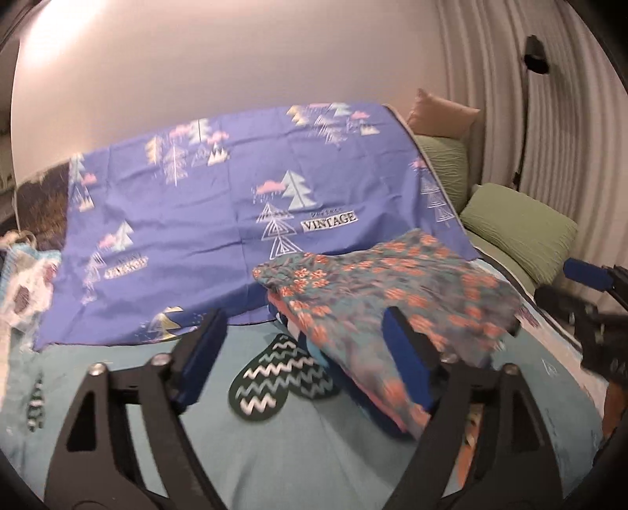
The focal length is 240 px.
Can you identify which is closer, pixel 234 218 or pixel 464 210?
pixel 234 218

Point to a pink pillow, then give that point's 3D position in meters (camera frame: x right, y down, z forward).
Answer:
(440, 114), at (0.642, -0.631, 0.879)

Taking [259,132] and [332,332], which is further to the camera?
[259,132]

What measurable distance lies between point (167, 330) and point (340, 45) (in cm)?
130.0

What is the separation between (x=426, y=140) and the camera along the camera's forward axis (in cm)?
93.2

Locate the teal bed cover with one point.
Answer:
[243, 463]

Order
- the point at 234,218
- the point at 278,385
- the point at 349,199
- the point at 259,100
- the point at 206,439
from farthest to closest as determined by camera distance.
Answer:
the point at 259,100
the point at 349,199
the point at 234,218
the point at 278,385
the point at 206,439

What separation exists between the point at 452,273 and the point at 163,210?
782 mm

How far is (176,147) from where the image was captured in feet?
2.582

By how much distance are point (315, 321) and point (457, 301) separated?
155 millimetres

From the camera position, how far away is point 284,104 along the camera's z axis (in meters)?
0.935

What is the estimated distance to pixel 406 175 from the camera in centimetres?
83.0

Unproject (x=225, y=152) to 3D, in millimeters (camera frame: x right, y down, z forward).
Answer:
(-282, -344, 790)

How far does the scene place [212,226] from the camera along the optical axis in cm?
62.9

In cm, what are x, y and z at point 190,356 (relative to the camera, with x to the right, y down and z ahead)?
(-4.3, 4.1, 7.7)

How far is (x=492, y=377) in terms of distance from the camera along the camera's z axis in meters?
0.054

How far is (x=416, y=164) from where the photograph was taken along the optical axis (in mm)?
855

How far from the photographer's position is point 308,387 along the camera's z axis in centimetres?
26.4

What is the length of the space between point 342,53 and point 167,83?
2.679 feet
